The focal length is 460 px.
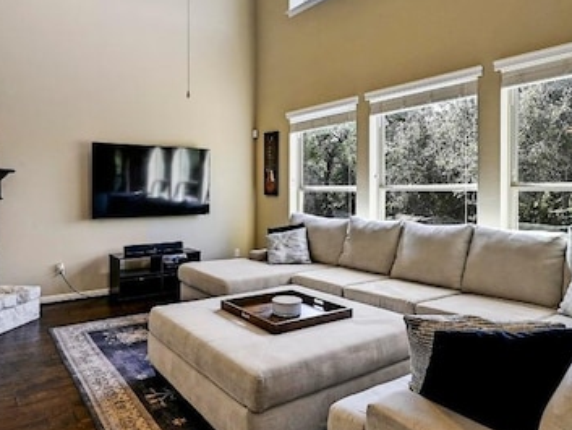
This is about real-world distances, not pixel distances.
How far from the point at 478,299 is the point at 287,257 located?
5.91ft

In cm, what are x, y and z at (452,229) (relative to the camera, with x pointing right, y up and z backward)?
(125, -10, -364)

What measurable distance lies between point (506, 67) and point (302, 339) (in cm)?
257

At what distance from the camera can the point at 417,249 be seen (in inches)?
148

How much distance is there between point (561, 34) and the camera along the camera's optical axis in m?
3.20

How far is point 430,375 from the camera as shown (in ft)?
4.54

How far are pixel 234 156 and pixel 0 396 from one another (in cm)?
392

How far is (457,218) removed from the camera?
13.3ft

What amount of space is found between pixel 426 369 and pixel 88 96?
14.8ft

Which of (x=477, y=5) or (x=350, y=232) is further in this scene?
(x=350, y=232)

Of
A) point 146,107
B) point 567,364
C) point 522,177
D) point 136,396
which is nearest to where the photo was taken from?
point 567,364

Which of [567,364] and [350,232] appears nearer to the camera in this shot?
[567,364]

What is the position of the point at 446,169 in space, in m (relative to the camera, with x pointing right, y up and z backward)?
(1.37, 0.41, -4.12)

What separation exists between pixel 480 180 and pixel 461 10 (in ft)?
4.48

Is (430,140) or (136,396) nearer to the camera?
(136,396)

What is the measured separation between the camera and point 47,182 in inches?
180

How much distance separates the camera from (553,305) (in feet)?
9.76

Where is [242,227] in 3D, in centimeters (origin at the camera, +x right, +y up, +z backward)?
(-59, -16, -609)

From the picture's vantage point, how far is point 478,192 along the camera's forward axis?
149 inches

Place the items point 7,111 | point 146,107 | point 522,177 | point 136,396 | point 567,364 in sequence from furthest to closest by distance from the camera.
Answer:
1. point 146,107
2. point 7,111
3. point 522,177
4. point 136,396
5. point 567,364

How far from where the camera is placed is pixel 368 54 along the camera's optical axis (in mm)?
4549

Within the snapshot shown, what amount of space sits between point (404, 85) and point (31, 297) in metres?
3.81

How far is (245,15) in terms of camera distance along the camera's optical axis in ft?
19.4
